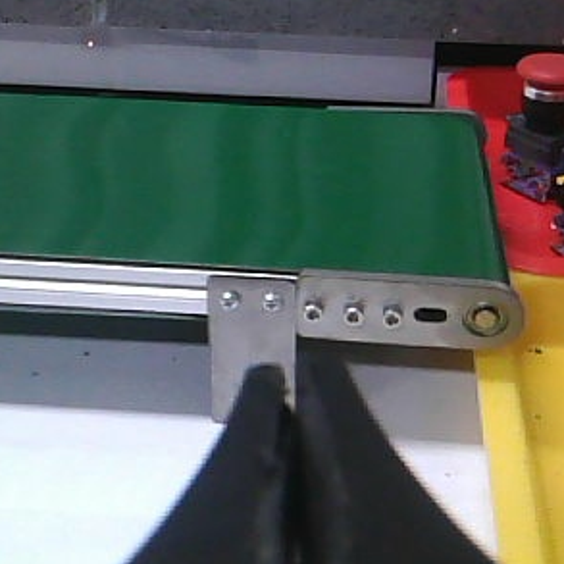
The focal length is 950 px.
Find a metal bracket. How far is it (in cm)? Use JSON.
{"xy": [255, 308], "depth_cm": 34.7}
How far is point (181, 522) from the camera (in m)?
0.079
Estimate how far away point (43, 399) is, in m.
0.388
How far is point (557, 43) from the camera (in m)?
0.598
